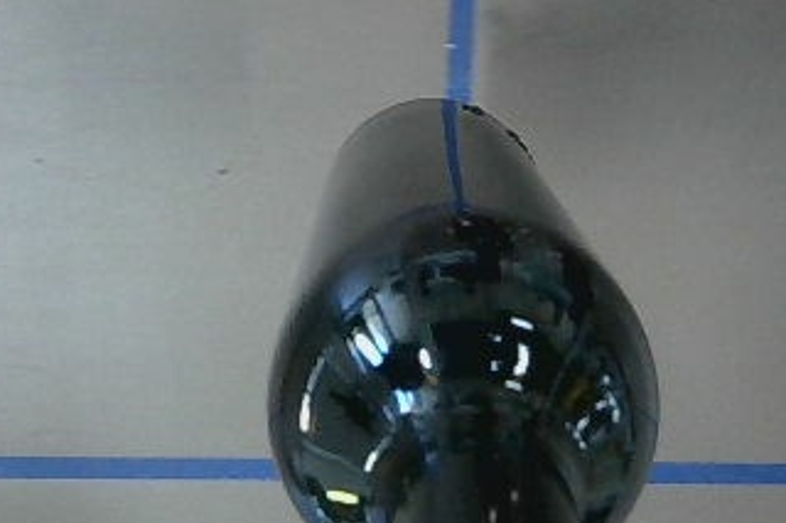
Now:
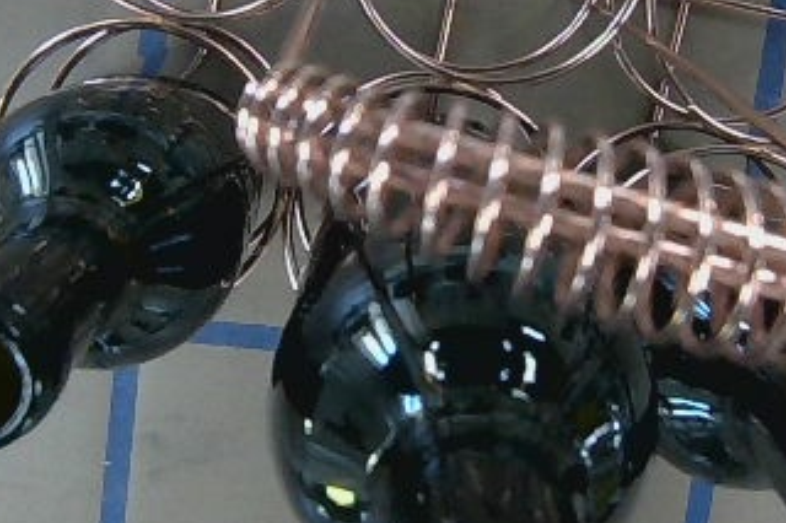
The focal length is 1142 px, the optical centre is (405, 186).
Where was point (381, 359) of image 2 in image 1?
moved
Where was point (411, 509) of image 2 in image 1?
moved
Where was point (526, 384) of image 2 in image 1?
moved
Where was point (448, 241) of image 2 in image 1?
moved
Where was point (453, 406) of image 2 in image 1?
moved
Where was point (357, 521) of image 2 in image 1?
on the gripper
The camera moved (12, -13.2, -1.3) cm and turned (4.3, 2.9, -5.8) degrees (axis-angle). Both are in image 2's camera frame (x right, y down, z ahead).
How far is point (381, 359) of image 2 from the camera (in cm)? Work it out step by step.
Match in image 1: it moved, so can't triangulate
Depth by eye ≈ 19.3 cm
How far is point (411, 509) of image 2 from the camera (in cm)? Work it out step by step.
Match in image 1: it moved, so can't triangulate
Depth by eye ≈ 16.5 cm
